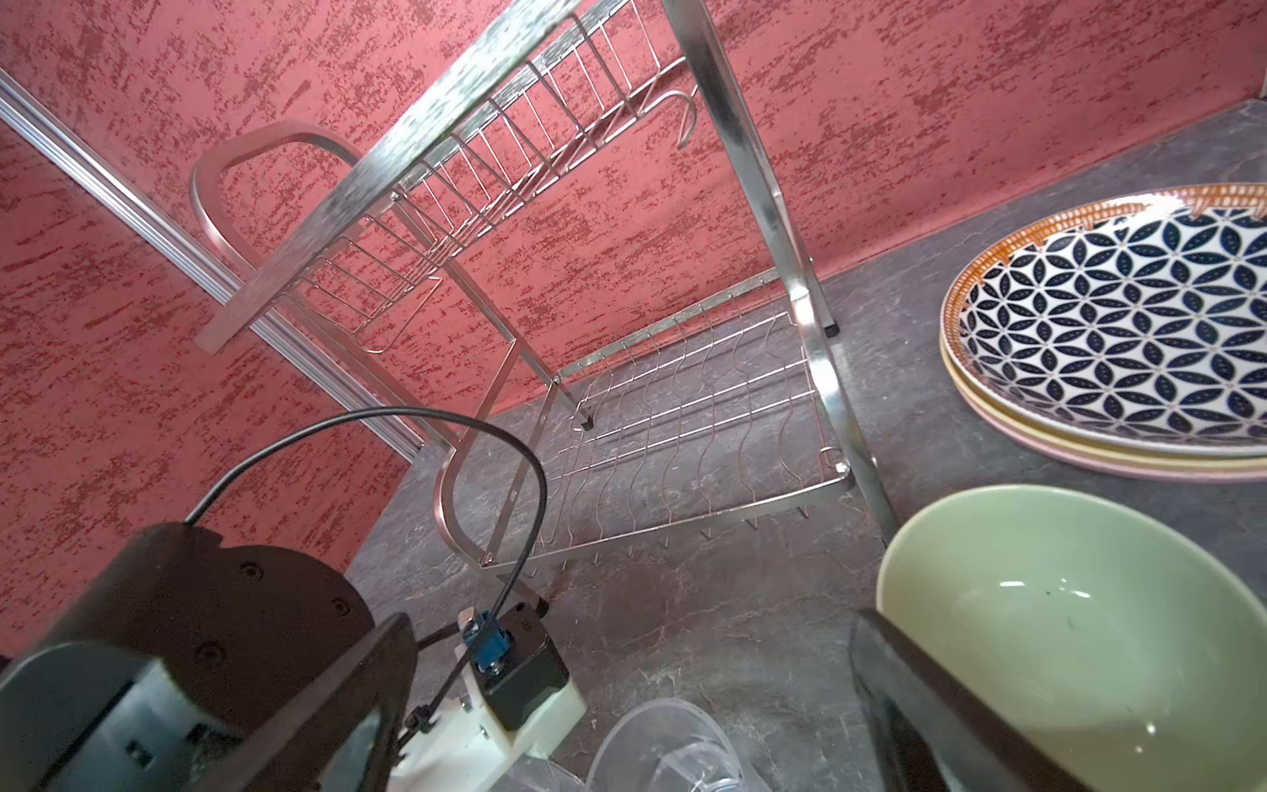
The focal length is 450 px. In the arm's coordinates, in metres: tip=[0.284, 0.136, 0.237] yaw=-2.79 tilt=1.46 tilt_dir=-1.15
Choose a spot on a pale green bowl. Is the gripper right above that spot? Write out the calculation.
Pale green bowl: pixel (1071, 608)
Spot straight below the gripper: below the image
Gap right in the image ≈ 0.117 m
Gap up in the image ≈ 0.064 m
Image right, in the arm's axes = (cos(yaw), sin(yaw)) = (cos(-2.79), sin(-2.79)) = (-0.939, -0.344)
Image up, in the arm's axes = (-sin(yaw), cos(yaw)) = (0.344, -0.939)
Move = gap right * image right + gap up * image up = 0.117 * (-0.939, -0.344) + 0.064 * (0.344, -0.939) = (-0.088, -0.100) m
Target = tip + move = (0.284, 0.136) + (-0.088, -0.100) = (0.196, 0.036) m
Distance to move = sqrt((-0.088)^2 + (-0.100)^2) = 0.133 m
Lined up (within 0.02 m)? 0.133 >= 0.02, so no
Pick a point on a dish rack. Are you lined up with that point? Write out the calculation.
Dish rack: pixel (697, 391)
Spot straight below the gripper: below the image
Gap right in the image ≈ -0.039 m
Gap up in the image ≈ 0.373 m
Image right, in the arm's axes = (cos(yaw), sin(yaw)) = (cos(-2.79), sin(-2.79)) = (-0.939, -0.344)
Image up, in the arm's axes = (-sin(yaw), cos(yaw)) = (0.344, -0.939)
Move = gap right * image right + gap up * image up = -0.039 * (-0.939, -0.344) + 0.373 * (0.344, -0.939) = (0.165, -0.337) m
Target = tip + move = (0.284, 0.136) + (0.165, -0.337) = (0.449, -0.201) m
Distance to move = sqrt(0.165^2 + (-0.337)^2) = 0.375 m
Lined up (within 0.02 m)? 0.375 >= 0.02, so no
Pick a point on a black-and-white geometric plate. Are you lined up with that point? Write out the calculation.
Black-and-white geometric plate: pixel (1106, 320)
Spot straight below the gripper: below the image
Gap right in the image ≈ 0.246 m
Gap up in the image ≈ 0.211 m
Image right, in the arm's axes = (cos(yaw), sin(yaw)) = (cos(-2.79), sin(-2.79)) = (-0.939, -0.344)
Image up, in the arm's axes = (-sin(yaw), cos(yaw)) = (0.344, -0.939)
Move = gap right * image right + gap up * image up = 0.246 * (-0.939, -0.344) + 0.211 * (0.344, -0.939) = (-0.158, -0.283) m
Target = tip + move = (0.284, 0.136) + (-0.158, -0.283) = (0.126, -0.147) m
Distance to move = sqrt((-0.158)^2 + (-0.283)^2) = 0.324 m
Lined up (within 0.02 m)? 0.324 >= 0.02, so no
